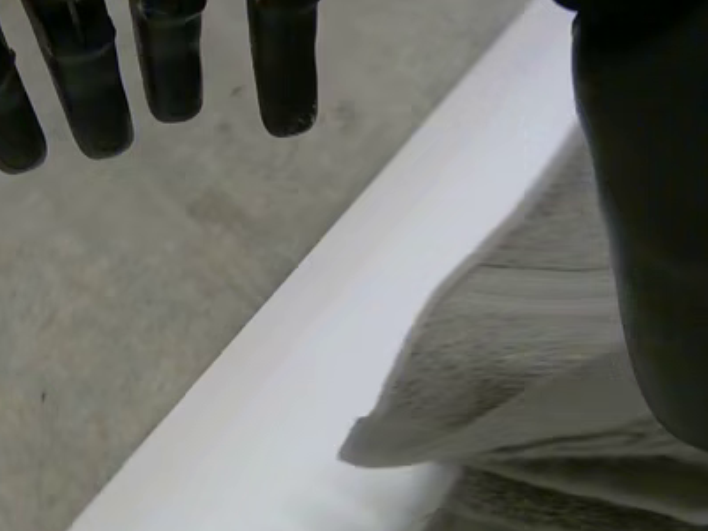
> i need the depth for the surface at <375, 270>
Roughly 57.8 centimetres.
> The surface at <350, 170> is further than the surface at <156, 468> by how much?
Roughly 19.0 centimetres.
> How far into the scene is the surface at <426, 209>, counting from the camera?
Roughly 60.3 centimetres.
> How far off is the surface at <426, 209> from the surface at <350, 170>?
Roughly 18.2 centimetres.
